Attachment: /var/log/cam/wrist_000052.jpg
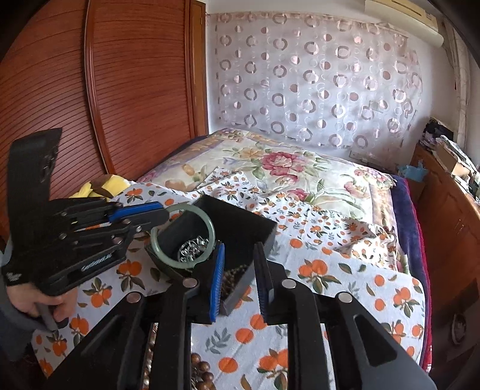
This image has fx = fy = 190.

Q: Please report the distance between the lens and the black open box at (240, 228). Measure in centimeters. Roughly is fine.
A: 27
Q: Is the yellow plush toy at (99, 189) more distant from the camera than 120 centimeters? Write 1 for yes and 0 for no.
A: 0
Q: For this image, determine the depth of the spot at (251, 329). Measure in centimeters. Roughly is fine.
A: 18
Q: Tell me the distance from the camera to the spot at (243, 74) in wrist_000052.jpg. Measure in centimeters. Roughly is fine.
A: 169
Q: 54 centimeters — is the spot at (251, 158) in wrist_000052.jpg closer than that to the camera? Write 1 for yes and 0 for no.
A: 0
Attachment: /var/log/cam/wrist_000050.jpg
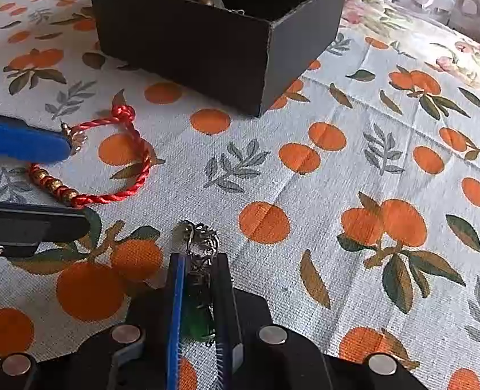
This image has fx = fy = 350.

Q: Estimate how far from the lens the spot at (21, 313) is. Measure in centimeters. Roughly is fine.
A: 11
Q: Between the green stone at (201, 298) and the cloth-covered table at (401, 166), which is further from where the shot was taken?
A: cloth-covered table
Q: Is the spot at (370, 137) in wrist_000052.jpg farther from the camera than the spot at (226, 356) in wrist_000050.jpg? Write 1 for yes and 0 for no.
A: 1
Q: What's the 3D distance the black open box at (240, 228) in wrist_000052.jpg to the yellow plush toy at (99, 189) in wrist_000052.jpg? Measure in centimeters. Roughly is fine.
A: 54
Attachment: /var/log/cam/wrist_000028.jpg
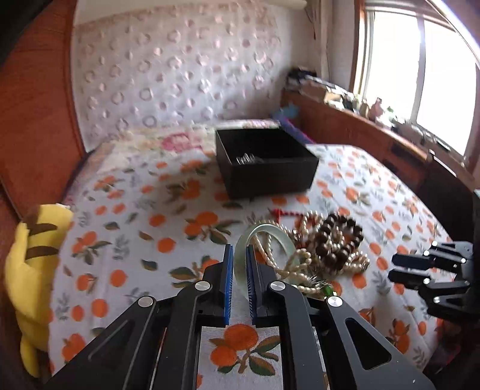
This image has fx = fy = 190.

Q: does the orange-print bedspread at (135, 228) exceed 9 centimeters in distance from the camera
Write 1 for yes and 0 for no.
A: 1
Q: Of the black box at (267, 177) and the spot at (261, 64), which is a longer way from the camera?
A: spot at (261, 64)
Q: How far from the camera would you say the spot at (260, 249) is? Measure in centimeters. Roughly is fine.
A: 18
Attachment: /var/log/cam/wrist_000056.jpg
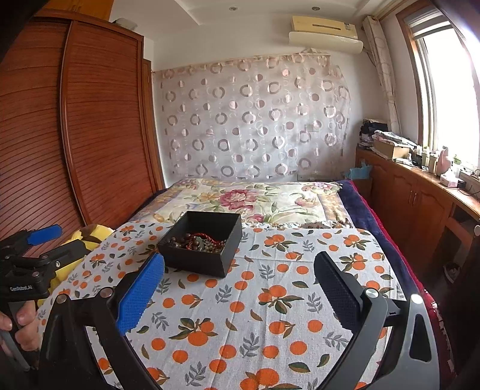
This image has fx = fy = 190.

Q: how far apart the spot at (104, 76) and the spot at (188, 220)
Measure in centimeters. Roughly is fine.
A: 113
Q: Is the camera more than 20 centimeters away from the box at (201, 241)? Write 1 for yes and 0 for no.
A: 1
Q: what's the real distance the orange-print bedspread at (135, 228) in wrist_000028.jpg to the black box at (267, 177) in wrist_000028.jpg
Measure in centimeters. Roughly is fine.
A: 18
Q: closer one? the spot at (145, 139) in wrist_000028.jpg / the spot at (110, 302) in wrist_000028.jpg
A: spot at (110, 302) in wrist_000028.jpg
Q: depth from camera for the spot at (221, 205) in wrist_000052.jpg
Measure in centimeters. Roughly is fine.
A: 27
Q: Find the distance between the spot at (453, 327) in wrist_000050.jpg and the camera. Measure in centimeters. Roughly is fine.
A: 12
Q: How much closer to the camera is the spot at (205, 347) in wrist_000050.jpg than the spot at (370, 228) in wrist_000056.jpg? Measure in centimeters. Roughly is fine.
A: 67
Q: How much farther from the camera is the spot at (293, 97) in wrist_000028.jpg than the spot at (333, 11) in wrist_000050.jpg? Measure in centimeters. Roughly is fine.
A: 161
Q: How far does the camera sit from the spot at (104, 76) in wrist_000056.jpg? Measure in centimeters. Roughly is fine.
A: 70
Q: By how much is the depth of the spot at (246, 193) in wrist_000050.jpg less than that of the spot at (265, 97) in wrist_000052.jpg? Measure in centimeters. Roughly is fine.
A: 160
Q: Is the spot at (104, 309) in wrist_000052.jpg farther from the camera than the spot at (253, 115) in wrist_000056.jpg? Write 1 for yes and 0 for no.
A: 0
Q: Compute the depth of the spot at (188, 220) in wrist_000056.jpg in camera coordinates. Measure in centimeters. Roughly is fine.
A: 41
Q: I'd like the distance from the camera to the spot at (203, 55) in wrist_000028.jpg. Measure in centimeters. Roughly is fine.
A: 144
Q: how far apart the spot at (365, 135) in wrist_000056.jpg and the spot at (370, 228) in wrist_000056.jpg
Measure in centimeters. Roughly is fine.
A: 146
